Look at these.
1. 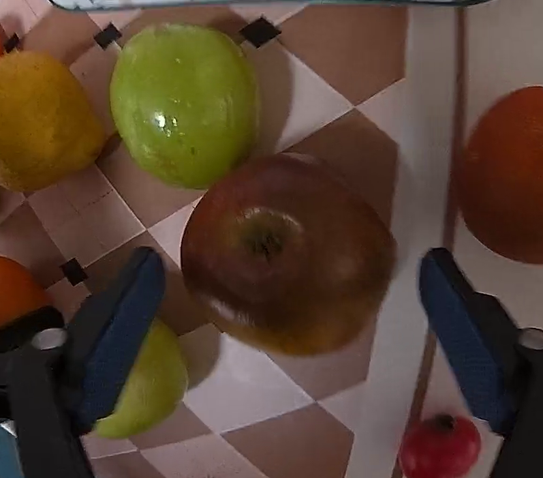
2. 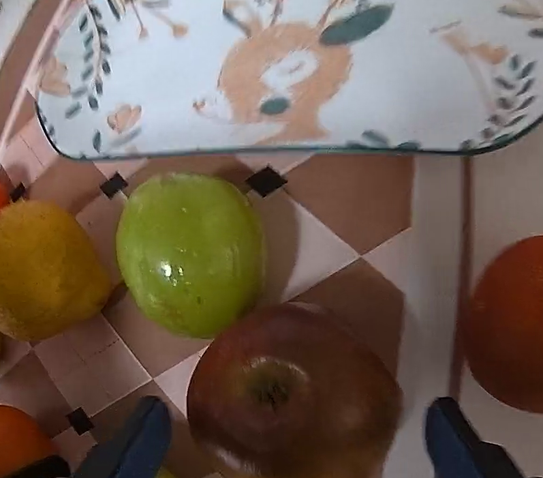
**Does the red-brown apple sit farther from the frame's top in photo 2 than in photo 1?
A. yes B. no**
A. yes

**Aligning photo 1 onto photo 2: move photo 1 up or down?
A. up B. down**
B. down

